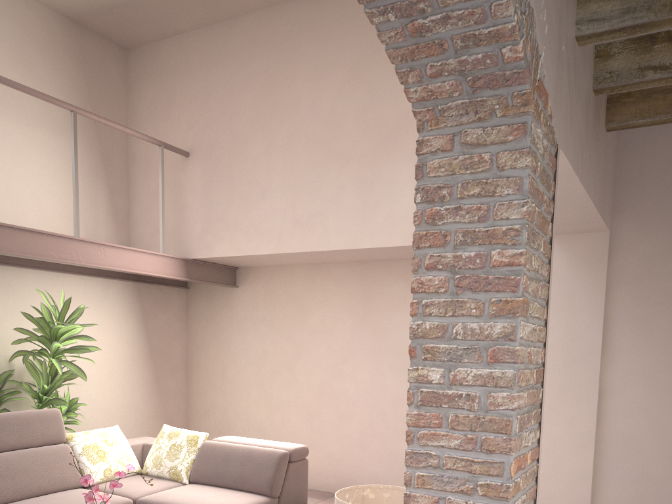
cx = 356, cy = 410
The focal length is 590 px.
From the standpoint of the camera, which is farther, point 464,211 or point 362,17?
point 362,17

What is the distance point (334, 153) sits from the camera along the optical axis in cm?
481

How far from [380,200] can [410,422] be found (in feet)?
9.90

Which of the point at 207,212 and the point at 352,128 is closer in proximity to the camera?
the point at 352,128

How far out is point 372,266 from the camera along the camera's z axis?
18.0ft

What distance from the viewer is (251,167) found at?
5217mm

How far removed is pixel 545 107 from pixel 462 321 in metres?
0.78

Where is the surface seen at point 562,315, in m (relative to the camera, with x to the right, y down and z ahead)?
(1.39, -0.65, 4.01)

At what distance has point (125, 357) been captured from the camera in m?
5.95

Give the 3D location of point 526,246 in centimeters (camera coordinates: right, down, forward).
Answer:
(56, -54, 195)

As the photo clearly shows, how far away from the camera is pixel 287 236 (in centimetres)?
510

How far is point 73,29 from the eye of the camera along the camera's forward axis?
5.29 meters

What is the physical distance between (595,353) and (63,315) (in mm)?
3909

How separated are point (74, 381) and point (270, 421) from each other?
6.20ft

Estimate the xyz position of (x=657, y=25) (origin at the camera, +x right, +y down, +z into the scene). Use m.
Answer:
(1.14, -1.46, 2.26)

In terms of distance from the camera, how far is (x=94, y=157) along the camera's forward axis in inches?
219

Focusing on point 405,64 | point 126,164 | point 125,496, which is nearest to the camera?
point 405,64

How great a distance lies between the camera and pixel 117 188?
5828mm

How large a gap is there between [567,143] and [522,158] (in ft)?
2.13

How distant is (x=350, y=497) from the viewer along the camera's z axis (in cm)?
267

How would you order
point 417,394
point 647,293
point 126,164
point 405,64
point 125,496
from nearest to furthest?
point 405,64 < point 417,394 < point 647,293 < point 125,496 < point 126,164

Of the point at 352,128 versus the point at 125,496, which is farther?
the point at 352,128

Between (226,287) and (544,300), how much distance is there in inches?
184
